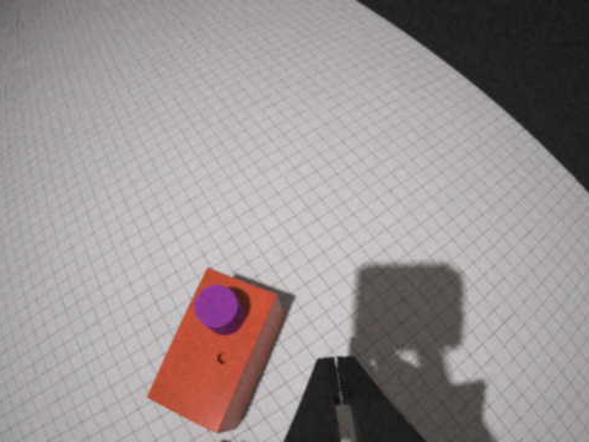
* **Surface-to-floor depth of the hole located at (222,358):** 0.005 metres
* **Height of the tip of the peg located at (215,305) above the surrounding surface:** 0.021 metres
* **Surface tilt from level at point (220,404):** 1 deg
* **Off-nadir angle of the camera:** 28 deg
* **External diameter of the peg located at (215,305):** 0.022 metres
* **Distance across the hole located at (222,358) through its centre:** 0.006 metres
